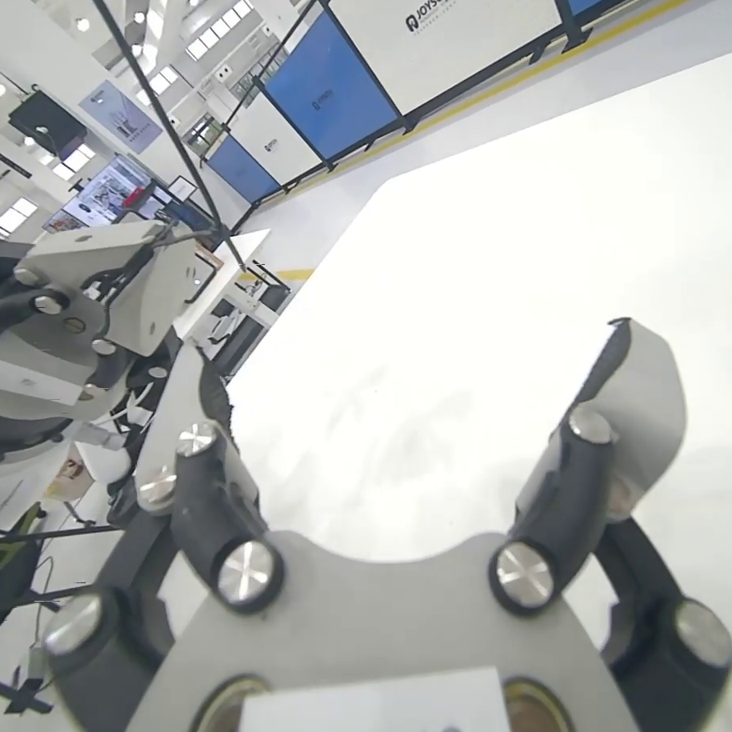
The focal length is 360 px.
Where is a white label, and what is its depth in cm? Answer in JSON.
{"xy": [447, 720], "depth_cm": 4.2}
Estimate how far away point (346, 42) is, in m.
2.58
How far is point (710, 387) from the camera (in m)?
0.18
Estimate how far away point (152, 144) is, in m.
3.86
